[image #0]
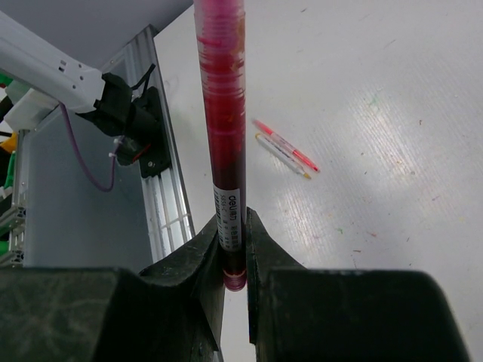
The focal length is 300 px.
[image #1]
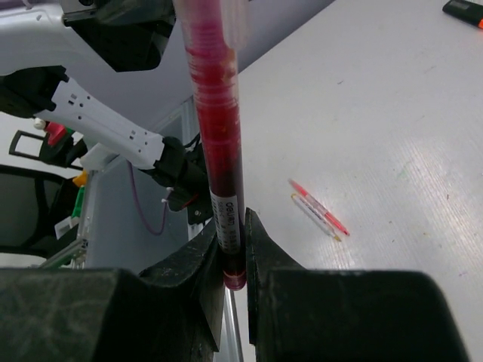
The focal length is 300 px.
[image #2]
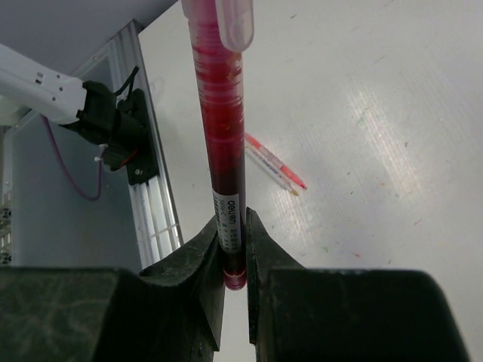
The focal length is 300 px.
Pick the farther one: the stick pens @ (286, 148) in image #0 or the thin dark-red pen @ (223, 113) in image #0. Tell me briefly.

The stick pens.

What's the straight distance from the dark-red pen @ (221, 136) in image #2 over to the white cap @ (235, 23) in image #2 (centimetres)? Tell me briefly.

It's about 2.7 cm.

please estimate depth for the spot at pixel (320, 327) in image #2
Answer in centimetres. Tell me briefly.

3.0 cm from the camera.

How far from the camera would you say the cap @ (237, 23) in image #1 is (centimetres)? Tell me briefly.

About 5.8 cm from the camera.

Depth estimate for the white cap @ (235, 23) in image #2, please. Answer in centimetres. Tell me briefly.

Estimated at 5.6 cm.

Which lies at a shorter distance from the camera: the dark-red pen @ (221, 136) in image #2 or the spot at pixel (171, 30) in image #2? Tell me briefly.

It's the dark-red pen @ (221, 136) in image #2.

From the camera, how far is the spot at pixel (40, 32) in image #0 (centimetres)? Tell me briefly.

I'd say 66.0 cm.

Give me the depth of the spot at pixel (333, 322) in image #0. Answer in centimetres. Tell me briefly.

About 3.1 cm.

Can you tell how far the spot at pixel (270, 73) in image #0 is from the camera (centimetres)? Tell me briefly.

It's roughly 49.4 cm from the lens.

